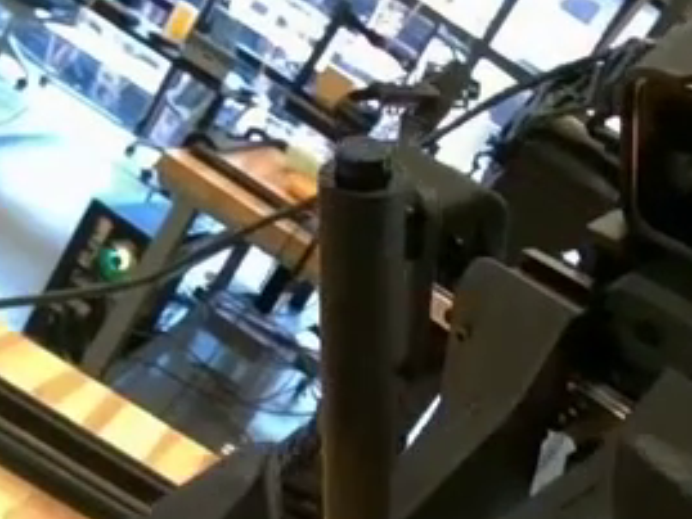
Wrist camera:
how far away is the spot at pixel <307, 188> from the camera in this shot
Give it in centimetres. 215.8 centimetres
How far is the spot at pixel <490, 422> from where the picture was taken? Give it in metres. 0.163 metres
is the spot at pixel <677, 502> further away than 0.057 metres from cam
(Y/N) Y
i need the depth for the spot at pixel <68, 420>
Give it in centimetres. 66.2 centimetres
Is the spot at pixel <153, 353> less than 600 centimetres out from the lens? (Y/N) Y
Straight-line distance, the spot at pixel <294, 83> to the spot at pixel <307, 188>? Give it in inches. 56.4 inches
